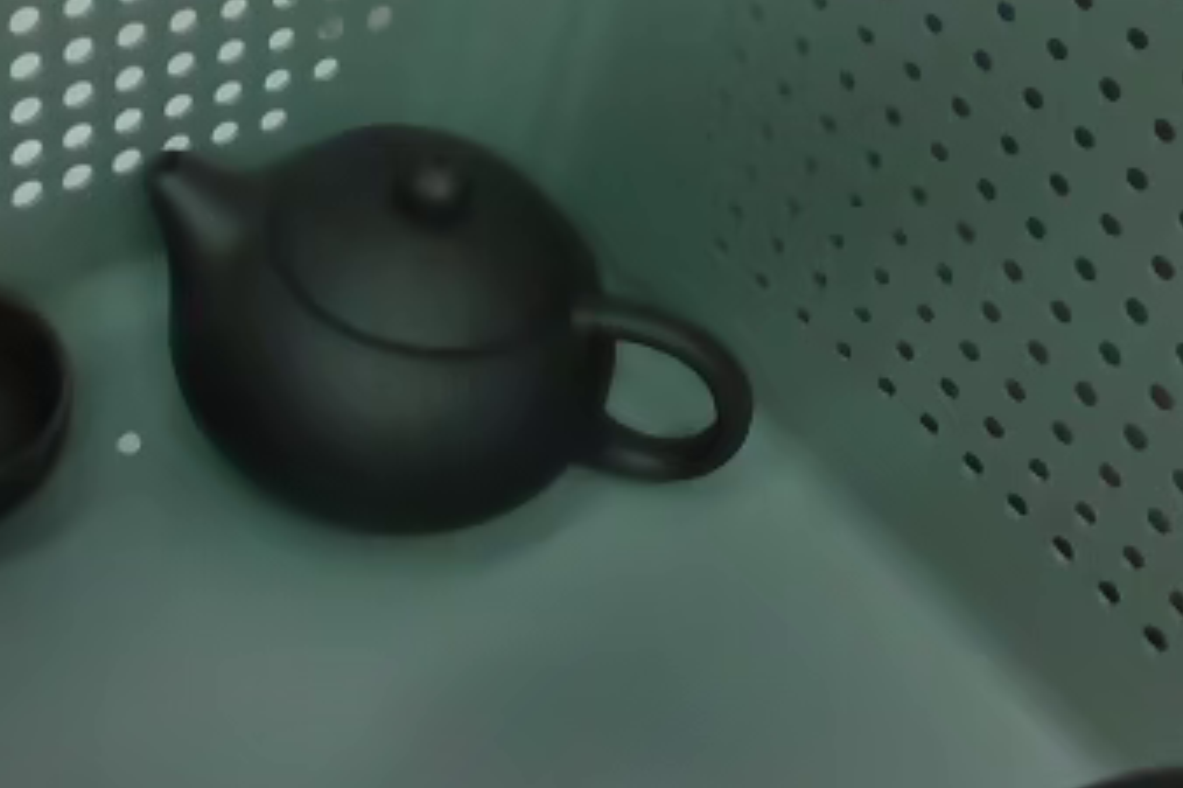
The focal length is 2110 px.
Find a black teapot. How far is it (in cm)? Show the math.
Position in the image: (397, 327)
Endpoints: (175, 356), (626, 301)
Size in the image = sqrt((626 - 175)^2 + (356 - 301)^2) = 454 px
True size: about 8.3 cm
Distance = focal length * true size / size in the image = 2110 * 8.3 / 454 = 38.6 cm
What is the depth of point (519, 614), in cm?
38.0
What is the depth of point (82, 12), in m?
0.367
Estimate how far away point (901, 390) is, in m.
0.383
